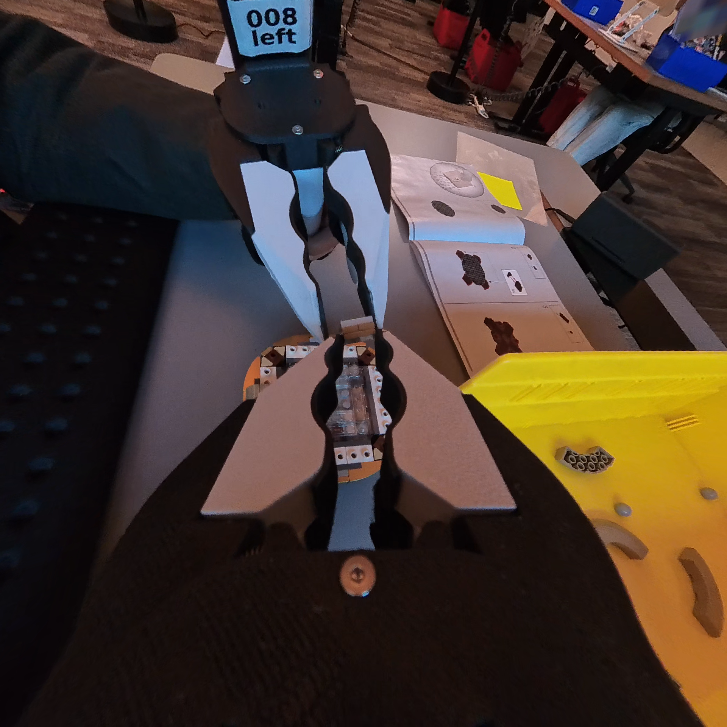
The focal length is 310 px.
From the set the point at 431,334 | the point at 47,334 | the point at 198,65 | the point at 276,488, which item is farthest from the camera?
the point at 198,65

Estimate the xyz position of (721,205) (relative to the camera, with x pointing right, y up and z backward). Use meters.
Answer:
(3.537, 1.567, -3.017)

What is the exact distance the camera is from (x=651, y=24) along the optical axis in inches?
64.13

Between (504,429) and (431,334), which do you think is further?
(431,334)

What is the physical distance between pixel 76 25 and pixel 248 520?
120.56 inches

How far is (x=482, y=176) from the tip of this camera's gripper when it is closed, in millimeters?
489

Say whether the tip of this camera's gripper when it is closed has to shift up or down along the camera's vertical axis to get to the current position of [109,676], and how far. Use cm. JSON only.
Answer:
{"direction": "down", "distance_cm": 5.5}

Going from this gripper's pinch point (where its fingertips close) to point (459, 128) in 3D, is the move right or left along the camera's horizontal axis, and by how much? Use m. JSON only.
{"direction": "right", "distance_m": 0.179}

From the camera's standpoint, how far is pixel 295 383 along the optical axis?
101 millimetres

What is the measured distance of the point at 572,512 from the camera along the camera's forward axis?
63 mm

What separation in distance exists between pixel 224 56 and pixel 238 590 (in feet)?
5.941

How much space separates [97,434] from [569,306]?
46.5cm

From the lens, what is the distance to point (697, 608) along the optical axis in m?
0.221

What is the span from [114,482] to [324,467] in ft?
0.592

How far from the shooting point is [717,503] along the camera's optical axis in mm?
277

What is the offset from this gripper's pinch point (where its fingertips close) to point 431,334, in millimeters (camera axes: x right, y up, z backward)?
(69, 15, -146)

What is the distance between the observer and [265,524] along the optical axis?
0.206 feet

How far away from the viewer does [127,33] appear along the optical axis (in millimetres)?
1839

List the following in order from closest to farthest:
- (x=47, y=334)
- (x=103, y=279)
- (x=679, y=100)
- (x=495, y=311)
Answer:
(x=47, y=334) < (x=103, y=279) < (x=495, y=311) < (x=679, y=100)

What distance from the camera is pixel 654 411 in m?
0.304

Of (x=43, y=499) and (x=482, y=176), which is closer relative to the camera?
(x=43, y=499)

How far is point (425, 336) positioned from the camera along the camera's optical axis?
0.969 ft

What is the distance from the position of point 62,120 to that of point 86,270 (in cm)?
10.3

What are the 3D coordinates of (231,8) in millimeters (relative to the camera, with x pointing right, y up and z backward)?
(-60, 162, -139)

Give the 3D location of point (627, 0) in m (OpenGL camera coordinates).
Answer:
(2.584, 3.547, -2.984)

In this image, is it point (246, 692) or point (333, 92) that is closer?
point (246, 692)

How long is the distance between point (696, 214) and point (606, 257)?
362.7 cm
